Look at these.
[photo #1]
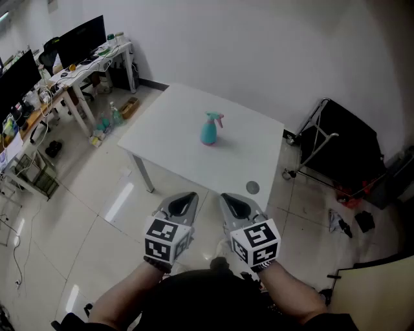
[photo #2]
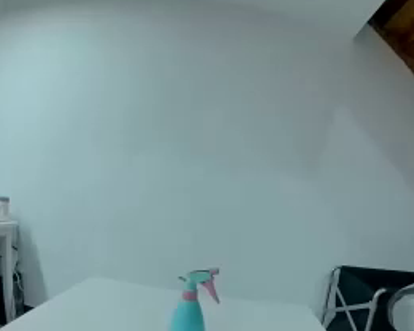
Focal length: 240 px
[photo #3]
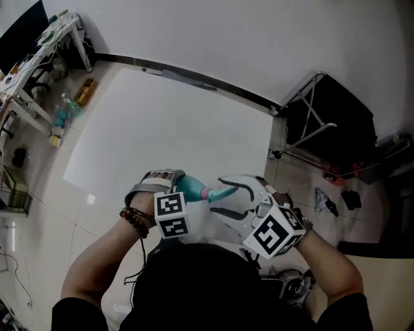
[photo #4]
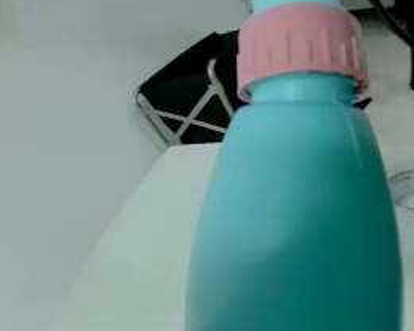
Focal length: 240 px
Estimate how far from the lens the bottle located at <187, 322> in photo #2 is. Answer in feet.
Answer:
The bottle located at <187, 322> in photo #2 sits about 1.3 ft away.
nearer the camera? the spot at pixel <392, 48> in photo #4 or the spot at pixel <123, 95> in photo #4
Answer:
the spot at pixel <123, 95> in photo #4
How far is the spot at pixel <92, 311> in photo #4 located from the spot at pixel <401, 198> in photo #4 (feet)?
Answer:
I'd say 1.6 ft.
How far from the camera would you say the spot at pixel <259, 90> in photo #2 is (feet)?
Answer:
About 5.1 ft from the camera.
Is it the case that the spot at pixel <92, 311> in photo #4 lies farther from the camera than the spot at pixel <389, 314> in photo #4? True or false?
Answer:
true
